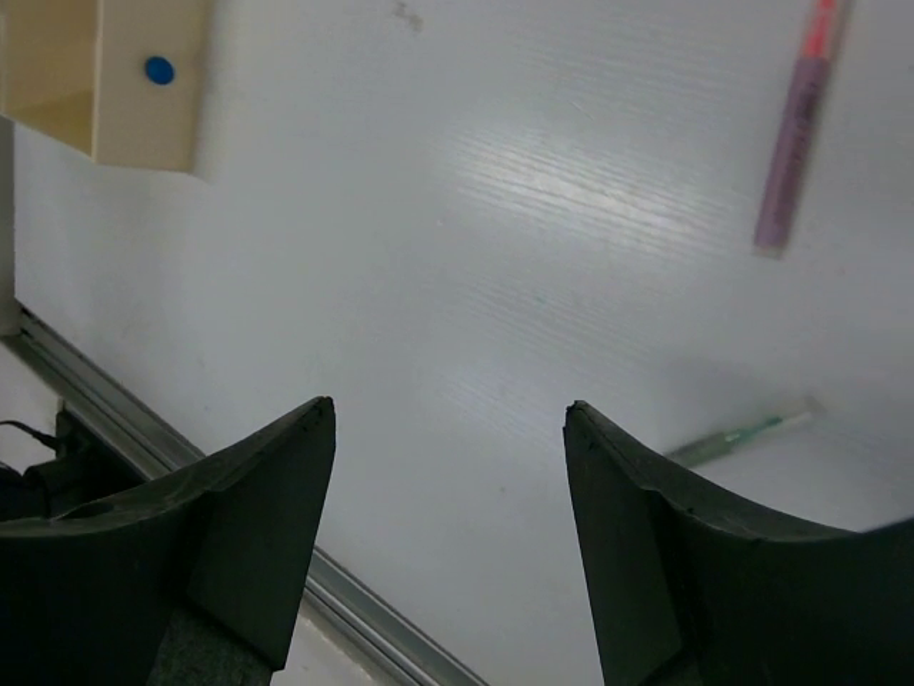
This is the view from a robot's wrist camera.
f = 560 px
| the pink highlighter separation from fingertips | 21.1 cm |
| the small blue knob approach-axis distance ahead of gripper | 33.3 cm |
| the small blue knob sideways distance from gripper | Left: 22.6 cm |
